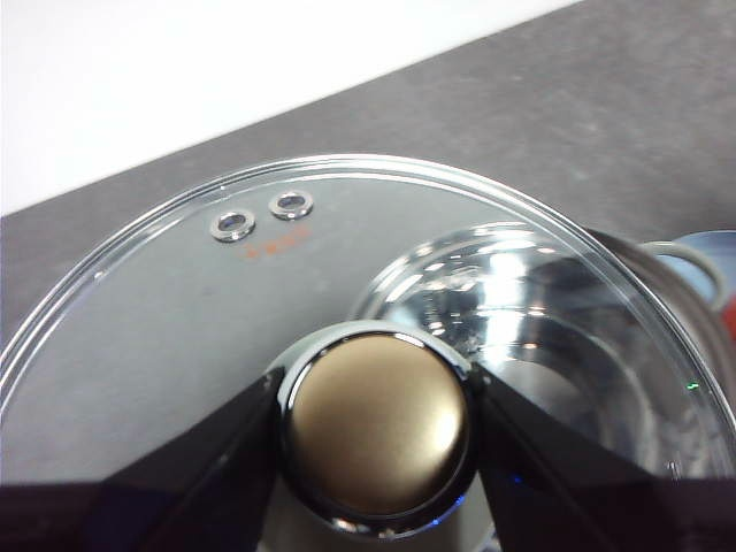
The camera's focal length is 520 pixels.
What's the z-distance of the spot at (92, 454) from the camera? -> roughly 171 millimeters
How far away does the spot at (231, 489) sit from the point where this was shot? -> roughly 93 millimeters
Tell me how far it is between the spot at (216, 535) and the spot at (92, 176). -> roughly 761 millimeters
